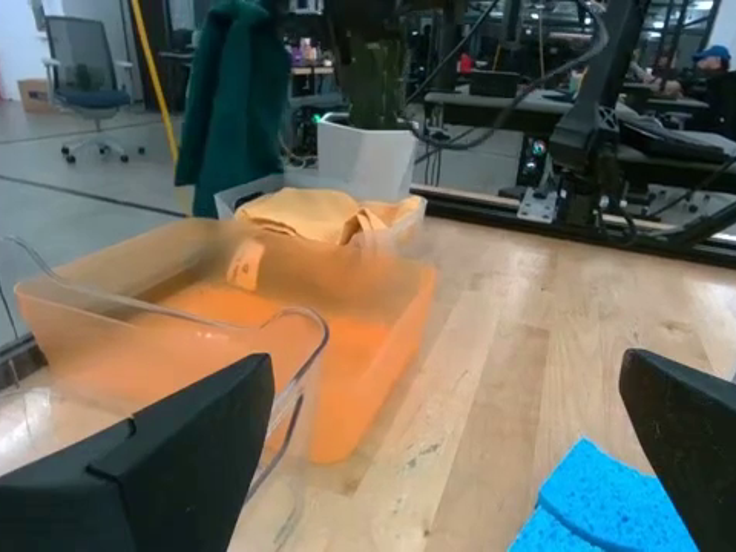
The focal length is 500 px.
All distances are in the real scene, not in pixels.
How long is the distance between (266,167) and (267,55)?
0.12 m

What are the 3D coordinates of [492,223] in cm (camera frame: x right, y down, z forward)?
(19.0, -8.0, 74.5)

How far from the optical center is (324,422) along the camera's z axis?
0.959 ft

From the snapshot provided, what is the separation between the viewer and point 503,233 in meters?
0.72

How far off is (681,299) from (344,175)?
43.3cm

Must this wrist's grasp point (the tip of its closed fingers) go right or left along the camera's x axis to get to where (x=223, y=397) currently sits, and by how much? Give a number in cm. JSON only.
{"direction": "left", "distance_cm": 4.1}

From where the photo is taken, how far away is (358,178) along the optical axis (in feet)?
2.11

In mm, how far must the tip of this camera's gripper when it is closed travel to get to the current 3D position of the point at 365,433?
241

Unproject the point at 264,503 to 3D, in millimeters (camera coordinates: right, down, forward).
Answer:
(-58, 128, 280)

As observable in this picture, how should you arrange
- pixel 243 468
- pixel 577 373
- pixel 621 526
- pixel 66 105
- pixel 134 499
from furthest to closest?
1. pixel 66 105
2. pixel 577 373
3. pixel 621 526
4. pixel 243 468
5. pixel 134 499

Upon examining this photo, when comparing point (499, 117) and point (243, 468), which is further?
point (499, 117)

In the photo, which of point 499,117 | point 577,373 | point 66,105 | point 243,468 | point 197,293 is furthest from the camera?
point 66,105

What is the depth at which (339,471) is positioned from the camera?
303 millimetres

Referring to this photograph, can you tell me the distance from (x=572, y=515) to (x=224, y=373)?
0.738ft

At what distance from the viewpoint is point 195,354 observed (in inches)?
11.60

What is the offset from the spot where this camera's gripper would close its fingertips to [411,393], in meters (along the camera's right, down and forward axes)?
(0.017, 0.069, 0.267)

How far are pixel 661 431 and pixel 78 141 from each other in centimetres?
465.0

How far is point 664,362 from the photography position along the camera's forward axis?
0.298ft

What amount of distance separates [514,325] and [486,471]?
0.20m

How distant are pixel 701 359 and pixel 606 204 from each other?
0.34 meters

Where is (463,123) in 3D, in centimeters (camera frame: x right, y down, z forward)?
(23.4, -37.0, 119.6)

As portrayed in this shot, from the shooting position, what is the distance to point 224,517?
8.5 cm

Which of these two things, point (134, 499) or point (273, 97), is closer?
point (134, 499)

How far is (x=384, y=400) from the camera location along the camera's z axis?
14.36 inches

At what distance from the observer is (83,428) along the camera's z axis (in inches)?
12.73

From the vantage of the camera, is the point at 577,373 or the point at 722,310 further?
the point at 722,310

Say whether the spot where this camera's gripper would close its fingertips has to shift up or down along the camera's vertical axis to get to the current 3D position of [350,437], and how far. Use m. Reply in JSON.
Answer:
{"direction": "down", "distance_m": 0.080}
